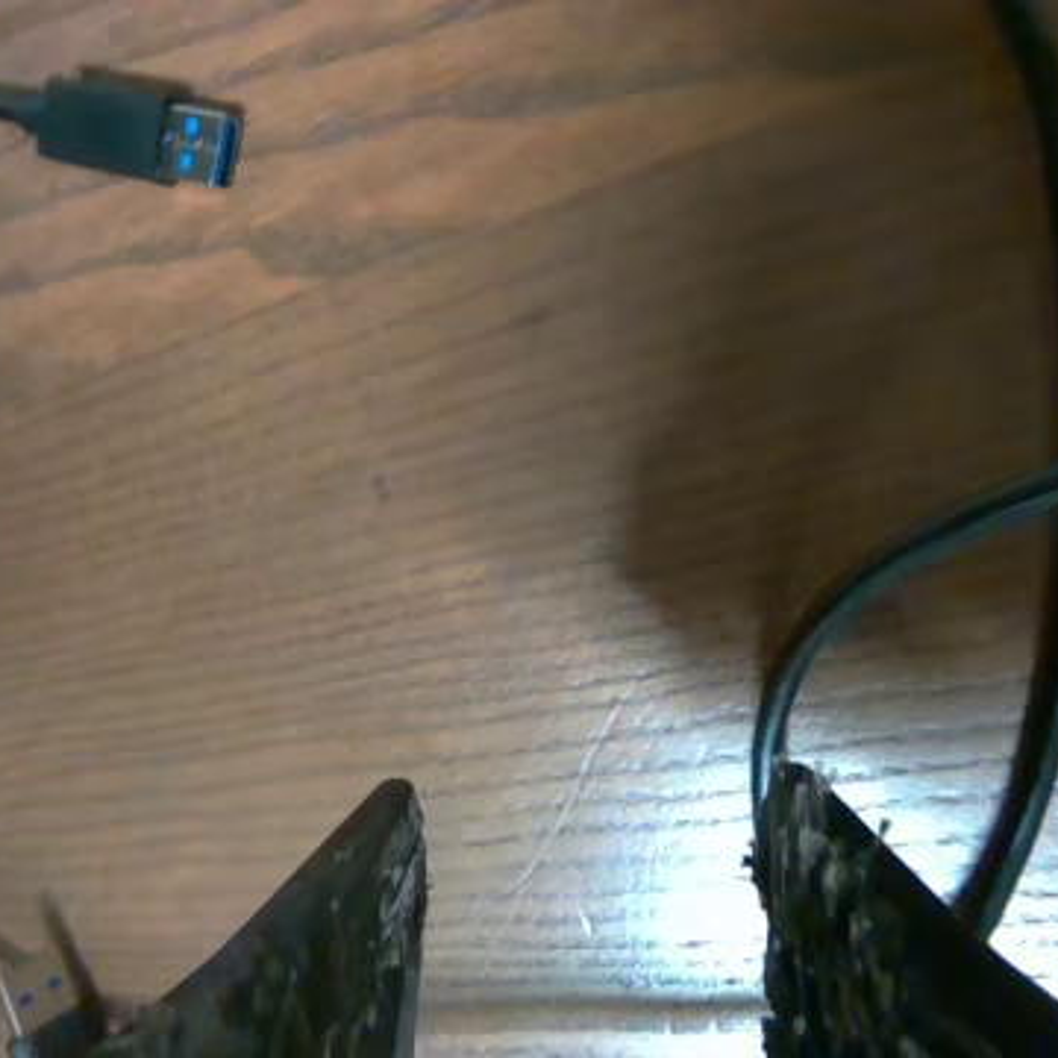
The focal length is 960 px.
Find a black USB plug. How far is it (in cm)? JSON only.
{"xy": [130, 127], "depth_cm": 16.7}
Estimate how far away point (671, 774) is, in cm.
14.5
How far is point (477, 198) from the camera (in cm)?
15.2
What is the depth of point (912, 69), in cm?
12.9
